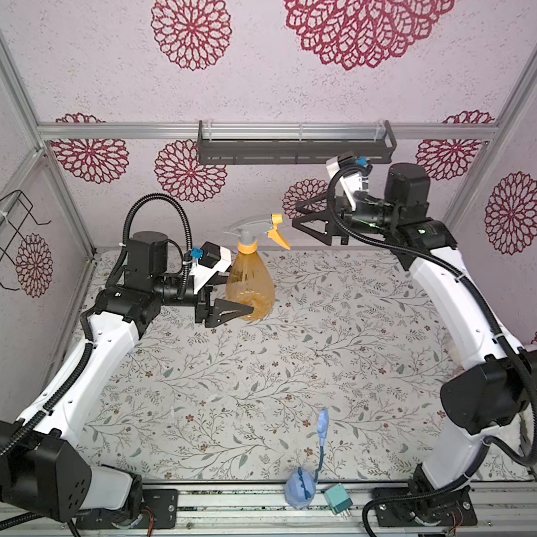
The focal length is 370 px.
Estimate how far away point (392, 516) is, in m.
0.742
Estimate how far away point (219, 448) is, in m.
0.835
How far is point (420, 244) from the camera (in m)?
0.561
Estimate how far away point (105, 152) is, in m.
1.007
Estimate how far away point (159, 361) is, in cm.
97.3
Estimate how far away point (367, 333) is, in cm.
103.5
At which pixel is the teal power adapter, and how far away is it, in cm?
(340, 501), 74.5 cm
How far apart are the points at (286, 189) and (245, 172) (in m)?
0.139
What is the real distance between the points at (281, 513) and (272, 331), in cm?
43.7
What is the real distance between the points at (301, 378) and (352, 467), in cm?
23.0
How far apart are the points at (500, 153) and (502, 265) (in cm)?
29.6
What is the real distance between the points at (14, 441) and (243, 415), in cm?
56.3
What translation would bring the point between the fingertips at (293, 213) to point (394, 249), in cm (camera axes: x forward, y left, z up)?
-8.8, -15.3, -7.5
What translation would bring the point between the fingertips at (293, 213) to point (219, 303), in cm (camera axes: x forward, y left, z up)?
-7.5, 13.3, -16.3
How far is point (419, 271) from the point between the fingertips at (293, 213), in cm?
24.1
